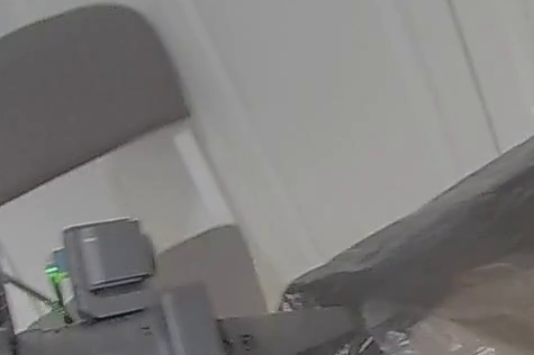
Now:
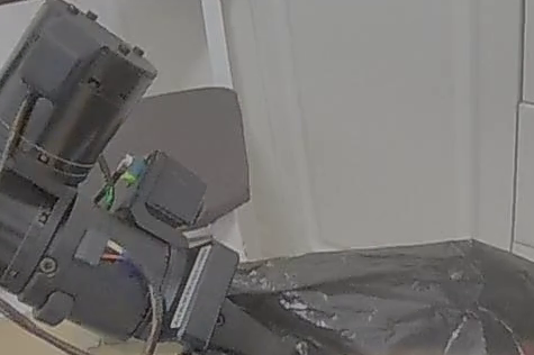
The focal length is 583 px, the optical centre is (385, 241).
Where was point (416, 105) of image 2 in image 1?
[406, 189]
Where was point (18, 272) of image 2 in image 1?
moved
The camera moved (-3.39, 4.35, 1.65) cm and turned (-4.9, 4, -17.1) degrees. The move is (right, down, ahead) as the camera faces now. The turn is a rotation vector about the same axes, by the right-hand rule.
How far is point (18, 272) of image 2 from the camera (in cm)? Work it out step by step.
Match in image 1: it moved, so can't triangulate
Depth by eye ≈ 22.0 cm
